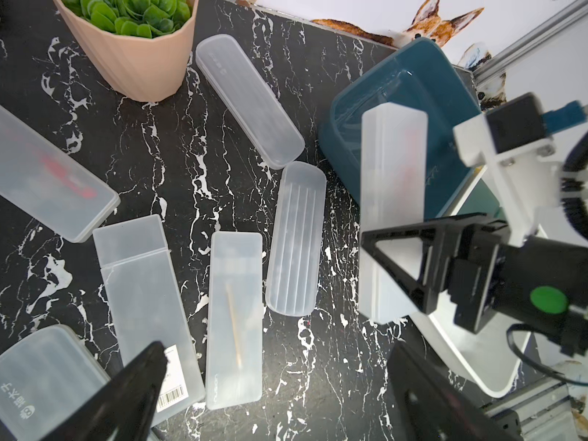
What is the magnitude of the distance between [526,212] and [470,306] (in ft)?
0.224

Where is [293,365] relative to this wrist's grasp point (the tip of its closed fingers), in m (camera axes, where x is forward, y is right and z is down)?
(0.255, 0.003, 0.142)

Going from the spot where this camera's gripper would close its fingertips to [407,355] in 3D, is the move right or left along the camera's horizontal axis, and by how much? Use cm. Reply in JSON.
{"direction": "right", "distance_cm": 4.6}

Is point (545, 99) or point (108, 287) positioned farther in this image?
point (545, 99)

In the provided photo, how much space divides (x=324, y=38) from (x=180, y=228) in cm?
43.9

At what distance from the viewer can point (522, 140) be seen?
6.61 inches

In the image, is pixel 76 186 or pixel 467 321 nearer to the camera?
pixel 467 321

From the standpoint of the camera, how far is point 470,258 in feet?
0.564

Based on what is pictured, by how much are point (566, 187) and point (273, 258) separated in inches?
11.35

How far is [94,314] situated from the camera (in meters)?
0.269

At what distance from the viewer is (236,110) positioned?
0.374 meters

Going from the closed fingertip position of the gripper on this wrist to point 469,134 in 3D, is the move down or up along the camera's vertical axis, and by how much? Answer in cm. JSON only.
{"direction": "up", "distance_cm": 10.5}

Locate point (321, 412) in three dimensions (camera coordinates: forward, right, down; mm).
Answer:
(357, 37, 254)

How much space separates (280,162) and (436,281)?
0.272 metres

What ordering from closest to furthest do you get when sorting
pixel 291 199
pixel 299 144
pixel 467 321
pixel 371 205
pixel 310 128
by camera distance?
1. pixel 467 321
2. pixel 371 205
3. pixel 291 199
4. pixel 299 144
5. pixel 310 128

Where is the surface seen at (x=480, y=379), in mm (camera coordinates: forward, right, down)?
(393, 279, 223)

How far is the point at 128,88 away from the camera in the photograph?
28.7cm

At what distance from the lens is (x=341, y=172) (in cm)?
41.0

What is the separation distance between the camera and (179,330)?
28.0cm

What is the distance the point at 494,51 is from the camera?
0.654 metres

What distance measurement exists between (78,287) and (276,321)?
24.4 cm

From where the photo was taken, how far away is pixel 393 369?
9.7cm

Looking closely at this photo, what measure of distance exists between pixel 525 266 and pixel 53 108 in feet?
1.579

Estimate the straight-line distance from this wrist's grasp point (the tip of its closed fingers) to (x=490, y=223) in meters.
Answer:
0.179

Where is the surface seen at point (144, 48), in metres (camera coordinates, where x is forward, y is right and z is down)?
(0.228, -0.146, -0.157)

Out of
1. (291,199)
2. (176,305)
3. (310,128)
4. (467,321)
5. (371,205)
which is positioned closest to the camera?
(467,321)

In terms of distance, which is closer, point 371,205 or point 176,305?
point 371,205
